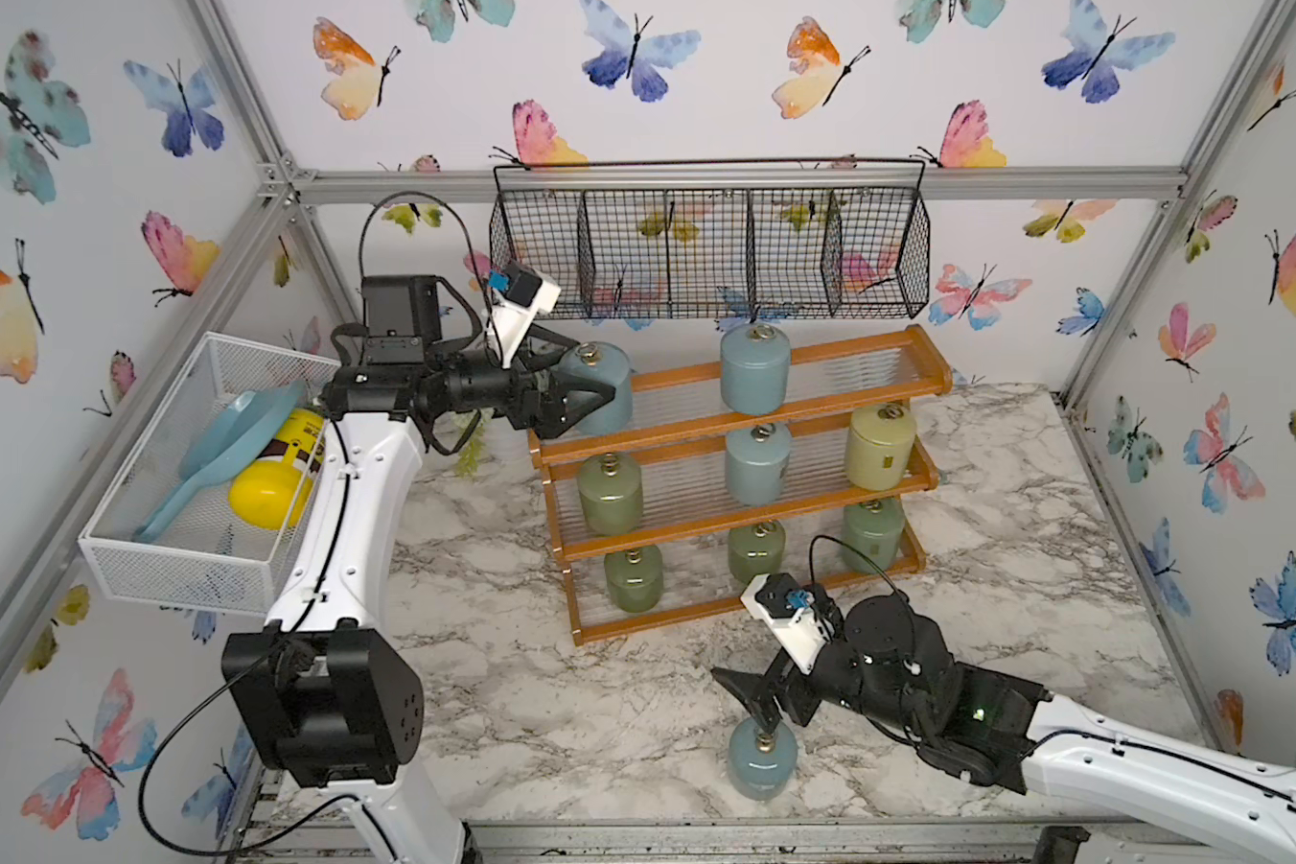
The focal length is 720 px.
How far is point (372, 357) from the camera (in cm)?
62.1
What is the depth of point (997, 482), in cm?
112.9
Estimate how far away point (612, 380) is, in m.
0.746
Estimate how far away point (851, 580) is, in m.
0.999
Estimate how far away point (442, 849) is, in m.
0.633
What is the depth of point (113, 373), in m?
0.719
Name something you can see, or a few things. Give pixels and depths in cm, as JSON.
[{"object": "yellow-green canister", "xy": [879, 446], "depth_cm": 87.1}]
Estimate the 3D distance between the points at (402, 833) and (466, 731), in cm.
31.9
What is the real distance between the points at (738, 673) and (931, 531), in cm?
51.5
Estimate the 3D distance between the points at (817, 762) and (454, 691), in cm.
45.6
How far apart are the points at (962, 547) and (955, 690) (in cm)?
48.2
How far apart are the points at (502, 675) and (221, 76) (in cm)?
78.2
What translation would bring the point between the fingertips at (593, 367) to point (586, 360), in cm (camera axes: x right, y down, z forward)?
-0.7, -0.7, -0.5
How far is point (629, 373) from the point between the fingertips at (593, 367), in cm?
3.8
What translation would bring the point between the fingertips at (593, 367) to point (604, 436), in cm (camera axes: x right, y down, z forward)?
0.6, 7.0, 3.7
